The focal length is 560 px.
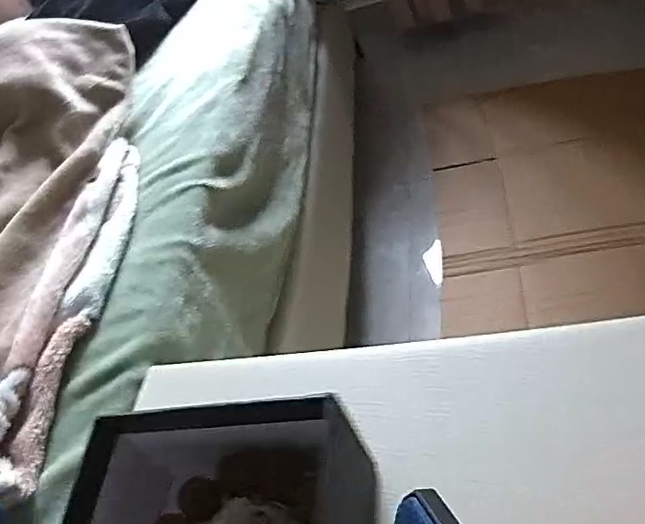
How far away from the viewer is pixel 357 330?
855 mm

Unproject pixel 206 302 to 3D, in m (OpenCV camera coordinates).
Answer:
(-0.086, 0.030, 0.411)

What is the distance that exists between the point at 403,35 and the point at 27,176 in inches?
50.30

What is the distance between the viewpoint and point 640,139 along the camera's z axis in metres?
0.912

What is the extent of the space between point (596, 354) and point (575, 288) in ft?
1.981

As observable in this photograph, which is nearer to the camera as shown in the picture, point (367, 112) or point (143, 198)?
point (143, 198)

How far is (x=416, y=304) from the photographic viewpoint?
0.852m

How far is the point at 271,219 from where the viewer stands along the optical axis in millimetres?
564

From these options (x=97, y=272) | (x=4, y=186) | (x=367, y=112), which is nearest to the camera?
(x=97, y=272)

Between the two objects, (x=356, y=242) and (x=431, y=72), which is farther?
(x=431, y=72)

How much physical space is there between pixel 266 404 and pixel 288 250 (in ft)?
1.326

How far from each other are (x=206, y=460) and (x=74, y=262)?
23.7cm

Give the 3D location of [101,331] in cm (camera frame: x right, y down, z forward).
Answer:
(-14.8, 4.5, 35.7)

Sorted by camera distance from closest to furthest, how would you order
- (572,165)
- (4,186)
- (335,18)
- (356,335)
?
(4,186) < (356,335) < (572,165) < (335,18)

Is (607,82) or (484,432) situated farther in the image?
(607,82)

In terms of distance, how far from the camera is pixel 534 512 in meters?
0.182

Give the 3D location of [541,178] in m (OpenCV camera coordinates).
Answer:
(0.388, -0.154, 0.937)

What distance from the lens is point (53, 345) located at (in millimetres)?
330

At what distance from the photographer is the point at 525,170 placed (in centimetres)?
96.6

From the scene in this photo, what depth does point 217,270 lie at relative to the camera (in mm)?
440

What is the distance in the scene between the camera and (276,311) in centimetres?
54.9

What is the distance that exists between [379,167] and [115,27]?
0.633 meters

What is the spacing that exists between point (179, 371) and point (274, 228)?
0.920 ft
